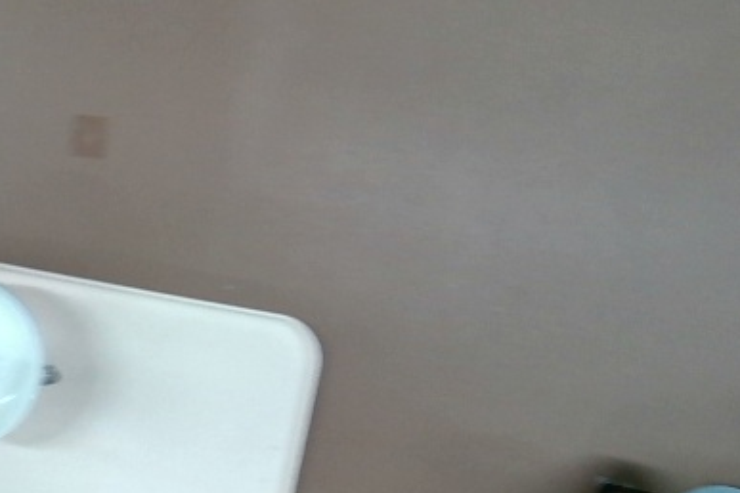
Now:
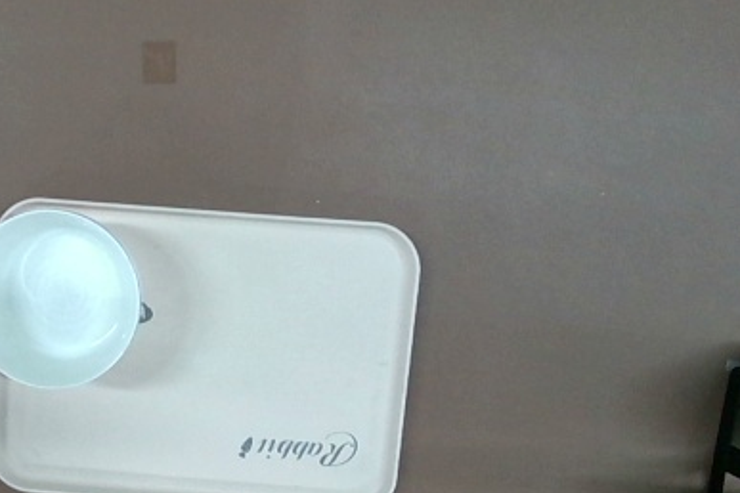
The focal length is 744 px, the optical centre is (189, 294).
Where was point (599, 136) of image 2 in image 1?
[500, 255]
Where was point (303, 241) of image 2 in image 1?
[211, 324]
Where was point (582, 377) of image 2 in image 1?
[462, 479]
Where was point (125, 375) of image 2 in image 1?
[25, 434]
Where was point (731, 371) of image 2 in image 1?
[601, 487]
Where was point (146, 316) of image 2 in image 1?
[52, 379]
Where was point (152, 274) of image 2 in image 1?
[61, 339]
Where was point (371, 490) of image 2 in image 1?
out of view
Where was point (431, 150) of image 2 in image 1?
[342, 250]
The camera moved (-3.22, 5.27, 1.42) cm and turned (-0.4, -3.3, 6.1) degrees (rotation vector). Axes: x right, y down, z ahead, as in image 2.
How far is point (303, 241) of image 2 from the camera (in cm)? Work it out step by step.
Same point in image 1: (211, 324)
Lens distortion: small
With the camera's turn undone = (211, 324) rotated by (0.4, 3.3, -6.1) degrees = (257, 314)
Parallax in y = 314 - 241 = 73 px
Pixels from centre = 314 - 294 = 20 px
Depth = (focal length * move down - pixels from centre * move ahead) / parallax = (744 * 5.27 - 20 * 1.42) / 73 = (3920.88 - 28.4) / 73 = 3892.48 / 73 = 53.3 cm
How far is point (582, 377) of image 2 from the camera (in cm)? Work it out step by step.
Same point in image 1: (462, 479)
Lens distortion: small
With the camera's turn undone = (462, 479) rotated by (0.4, 3.3, -6.1) degrees = (530, 445)
Parallax in y = 445 - 377 = 68 px
Pixels from centre = 445 - 294 = 151 px
Depth = (focal length * move down - pixels from centre * move ahead) / parallax = (744 * 5.27 - 151 * 1.42) / 68 = (3920.88 - 214.42) / 68 = 3706.46 / 68 = 54.5 cm
